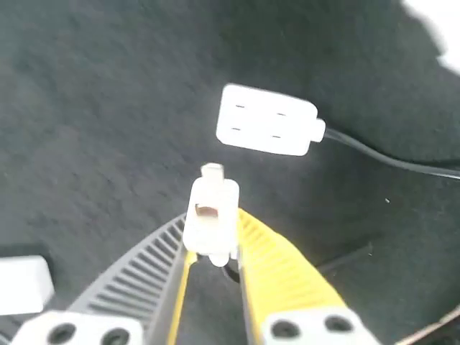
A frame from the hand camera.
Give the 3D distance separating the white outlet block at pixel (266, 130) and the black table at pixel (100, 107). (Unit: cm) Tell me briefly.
Approximately 9.6 centimetres.

